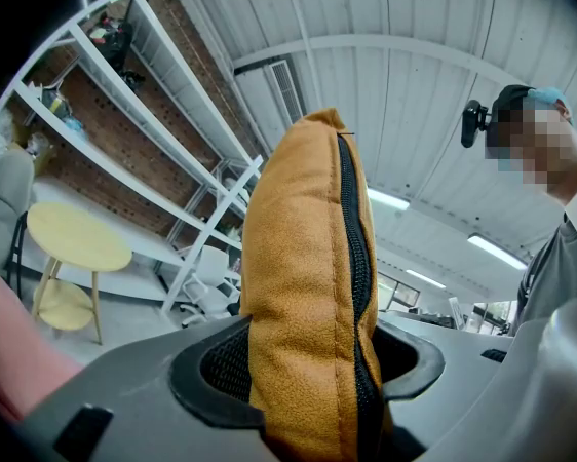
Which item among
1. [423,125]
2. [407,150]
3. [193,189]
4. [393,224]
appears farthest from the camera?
[393,224]

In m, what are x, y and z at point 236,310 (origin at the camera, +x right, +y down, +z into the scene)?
(-0.563, 0.834, 1.513)

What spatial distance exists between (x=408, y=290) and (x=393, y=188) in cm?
452.3

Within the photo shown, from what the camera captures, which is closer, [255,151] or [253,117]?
[253,117]

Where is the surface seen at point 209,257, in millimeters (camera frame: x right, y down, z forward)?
(-885, 286, 1663)

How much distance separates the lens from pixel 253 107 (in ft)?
5.774

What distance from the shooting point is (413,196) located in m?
1.856

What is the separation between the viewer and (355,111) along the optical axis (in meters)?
1.399

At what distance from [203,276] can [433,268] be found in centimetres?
469.4

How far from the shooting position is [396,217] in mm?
2483

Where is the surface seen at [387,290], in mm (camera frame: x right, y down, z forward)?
(3511, 2112, 4672)

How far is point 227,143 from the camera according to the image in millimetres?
1470

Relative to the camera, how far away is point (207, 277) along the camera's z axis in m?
1.631

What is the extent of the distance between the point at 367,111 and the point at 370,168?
861mm

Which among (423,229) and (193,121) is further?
(423,229)

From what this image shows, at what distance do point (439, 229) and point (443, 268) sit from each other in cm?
173.1

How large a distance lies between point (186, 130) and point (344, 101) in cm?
176.0

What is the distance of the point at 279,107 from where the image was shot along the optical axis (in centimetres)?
162.4

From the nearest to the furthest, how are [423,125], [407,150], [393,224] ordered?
[423,125] → [407,150] → [393,224]

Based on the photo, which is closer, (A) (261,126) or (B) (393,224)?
(A) (261,126)

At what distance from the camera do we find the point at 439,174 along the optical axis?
50.86 inches

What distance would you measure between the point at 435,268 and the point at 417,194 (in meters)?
2.556

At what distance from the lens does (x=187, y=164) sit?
135.0 centimetres
